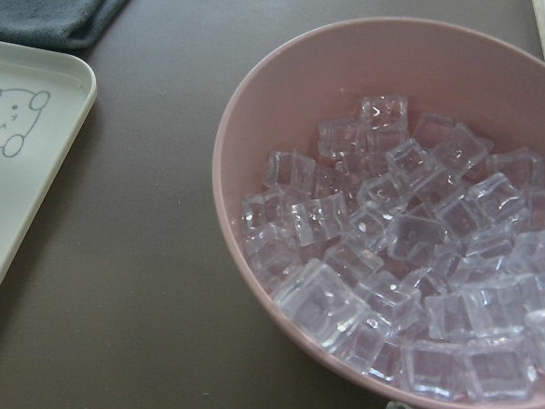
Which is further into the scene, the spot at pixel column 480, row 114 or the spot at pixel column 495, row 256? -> The spot at pixel column 480, row 114.
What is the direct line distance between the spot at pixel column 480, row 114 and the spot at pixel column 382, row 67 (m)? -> About 0.064 m.
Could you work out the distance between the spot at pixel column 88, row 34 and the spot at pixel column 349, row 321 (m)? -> About 0.302 m.
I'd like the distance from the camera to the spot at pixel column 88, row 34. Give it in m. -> About 0.343 m.
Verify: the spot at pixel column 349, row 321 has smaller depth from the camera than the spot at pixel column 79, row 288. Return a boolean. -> True
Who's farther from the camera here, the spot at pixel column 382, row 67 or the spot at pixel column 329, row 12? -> The spot at pixel column 329, row 12.
